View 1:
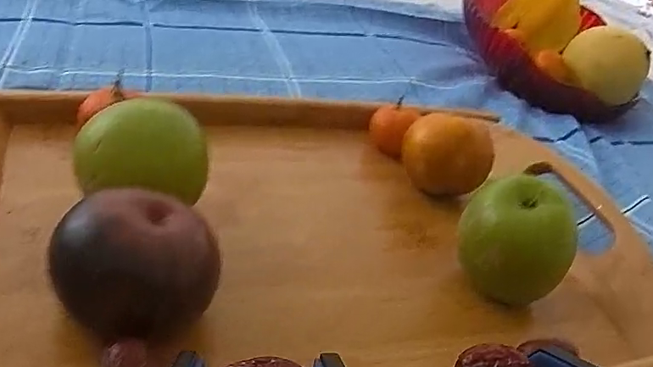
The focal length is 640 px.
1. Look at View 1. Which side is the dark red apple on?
Left.
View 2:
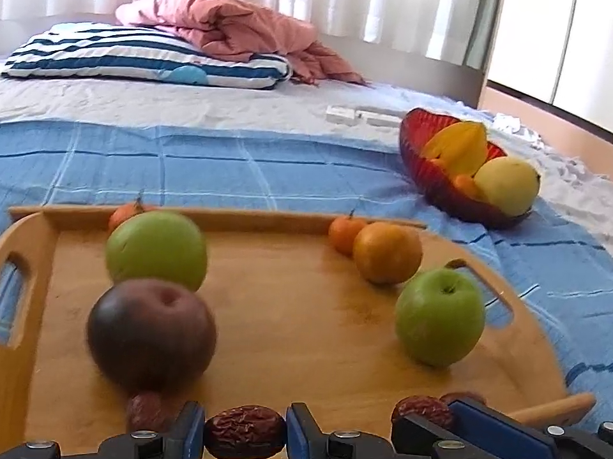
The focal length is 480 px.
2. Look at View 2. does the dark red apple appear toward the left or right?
Left.
